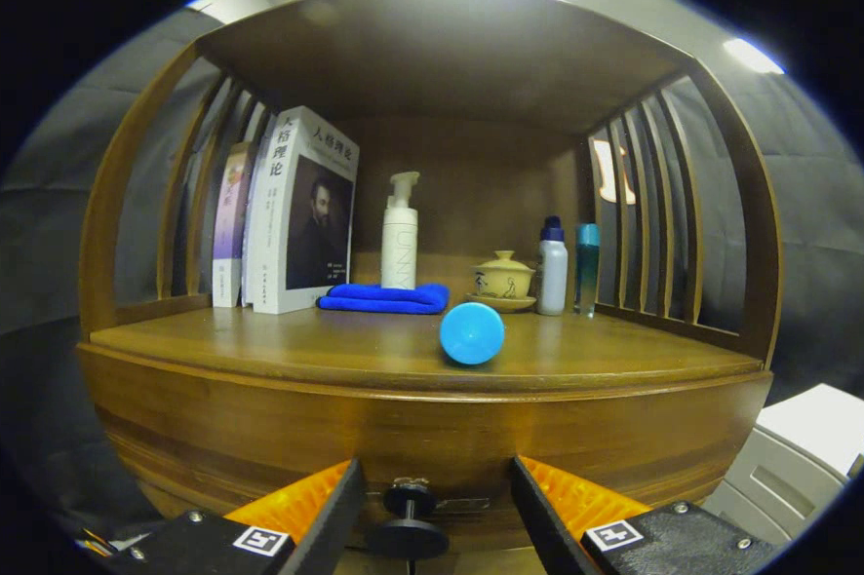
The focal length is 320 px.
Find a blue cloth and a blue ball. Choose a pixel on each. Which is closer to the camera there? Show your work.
Blue cloth: pixel (350, 297), depth ≈ 33.9 cm
Blue ball: pixel (472, 326), depth ≈ 15.0 cm
Comparison: 15.0 < 33.9
Answer: blue ball
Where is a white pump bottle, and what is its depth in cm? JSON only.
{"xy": [398, 258], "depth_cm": 38.2}
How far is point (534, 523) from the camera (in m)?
0.096
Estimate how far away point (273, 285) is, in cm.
28.5
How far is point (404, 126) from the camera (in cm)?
44.0
